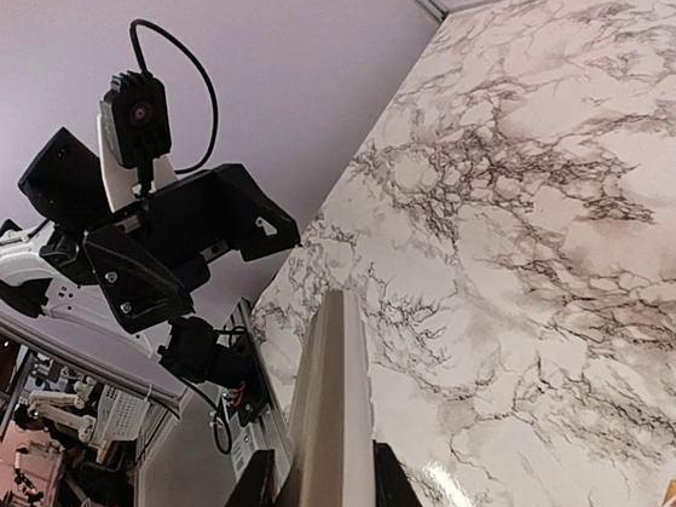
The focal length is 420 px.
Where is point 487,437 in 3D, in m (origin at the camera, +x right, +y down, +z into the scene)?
(0.115, 0.138, 0.282)

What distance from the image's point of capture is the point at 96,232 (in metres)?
0.20

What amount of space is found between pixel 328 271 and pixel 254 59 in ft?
1.36

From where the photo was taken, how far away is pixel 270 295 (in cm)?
72.9

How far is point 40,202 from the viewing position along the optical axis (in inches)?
10.35

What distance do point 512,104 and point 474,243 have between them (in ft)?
0.61

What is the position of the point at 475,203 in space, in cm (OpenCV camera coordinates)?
(14.5, -5.2, 42.1)

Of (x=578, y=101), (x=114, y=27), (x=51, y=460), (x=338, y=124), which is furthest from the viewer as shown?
(x=51, y=460)

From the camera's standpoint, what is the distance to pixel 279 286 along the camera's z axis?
71.5cm

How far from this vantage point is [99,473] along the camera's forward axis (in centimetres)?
275.7

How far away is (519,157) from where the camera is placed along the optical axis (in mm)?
397

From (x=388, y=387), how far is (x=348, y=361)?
0.30m

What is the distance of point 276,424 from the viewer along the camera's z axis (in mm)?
514

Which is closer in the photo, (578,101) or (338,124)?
(578,101)

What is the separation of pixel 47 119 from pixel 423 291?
0.68 m

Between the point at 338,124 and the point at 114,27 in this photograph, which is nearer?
the point at 114,27

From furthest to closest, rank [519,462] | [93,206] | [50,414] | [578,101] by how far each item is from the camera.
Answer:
[50,414] > [578,101] > [93,206] > [519,462]

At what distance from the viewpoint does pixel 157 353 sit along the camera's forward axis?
1.772ft

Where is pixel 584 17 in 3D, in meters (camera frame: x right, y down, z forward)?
(0.305, -0.283, 0.391)

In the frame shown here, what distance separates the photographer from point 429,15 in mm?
783

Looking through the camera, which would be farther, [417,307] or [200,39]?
[200,39]

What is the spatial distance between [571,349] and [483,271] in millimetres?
123

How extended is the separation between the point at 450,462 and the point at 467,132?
0.38 metres
